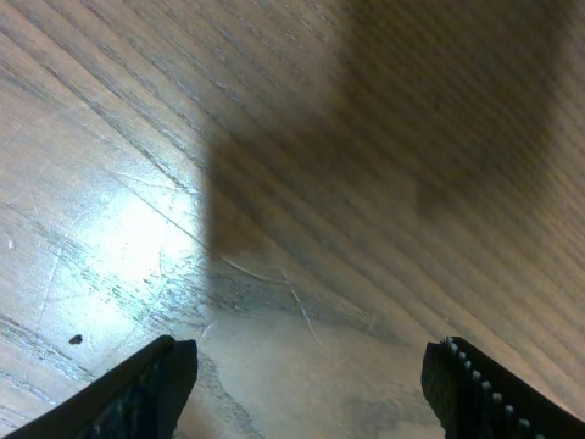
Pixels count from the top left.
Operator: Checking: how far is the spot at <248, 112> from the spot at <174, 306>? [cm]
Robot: 6.9
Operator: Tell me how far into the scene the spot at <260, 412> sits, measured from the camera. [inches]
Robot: 5.9
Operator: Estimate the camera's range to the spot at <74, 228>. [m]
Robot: 0.127
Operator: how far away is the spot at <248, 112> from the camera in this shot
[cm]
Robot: 12.1
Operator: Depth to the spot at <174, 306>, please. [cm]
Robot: 13.6
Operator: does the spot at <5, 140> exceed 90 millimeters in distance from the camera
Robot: Yes.
